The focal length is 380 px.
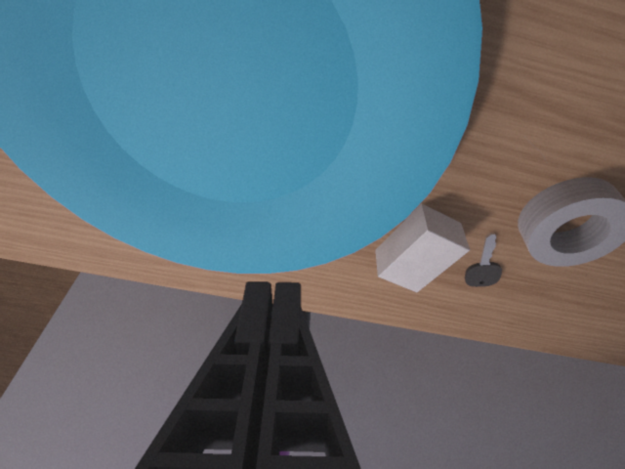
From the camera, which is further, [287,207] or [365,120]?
[287,207]

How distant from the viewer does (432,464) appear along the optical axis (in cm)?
58.3

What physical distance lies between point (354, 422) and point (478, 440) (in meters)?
0.211

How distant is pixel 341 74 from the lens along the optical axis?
181mm

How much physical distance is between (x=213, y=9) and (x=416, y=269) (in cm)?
18.1

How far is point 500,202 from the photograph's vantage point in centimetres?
23.4

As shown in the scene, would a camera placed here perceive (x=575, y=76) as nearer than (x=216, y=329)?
Yes

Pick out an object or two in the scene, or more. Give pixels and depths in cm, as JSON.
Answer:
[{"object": "key", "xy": [484, 268], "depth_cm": 27.2}, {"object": "plate", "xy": [238, 119], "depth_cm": 20.0}, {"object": "block", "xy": [421, 248], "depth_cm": 23.1}]

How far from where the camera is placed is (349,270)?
28.6cm

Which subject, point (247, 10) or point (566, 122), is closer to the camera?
point (247, 10)

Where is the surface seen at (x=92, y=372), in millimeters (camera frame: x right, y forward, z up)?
(-328, 565, -206)

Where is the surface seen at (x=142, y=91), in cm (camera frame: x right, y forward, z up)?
(-8.6, 19.2, 7.2)

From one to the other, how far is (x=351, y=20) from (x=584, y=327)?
0.317m

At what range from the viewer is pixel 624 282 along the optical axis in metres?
0.280

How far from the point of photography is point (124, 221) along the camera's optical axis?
24.0 cm

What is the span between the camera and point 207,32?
0.171 meters

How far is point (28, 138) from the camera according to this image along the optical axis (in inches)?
7.91

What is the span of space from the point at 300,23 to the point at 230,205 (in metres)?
0.115
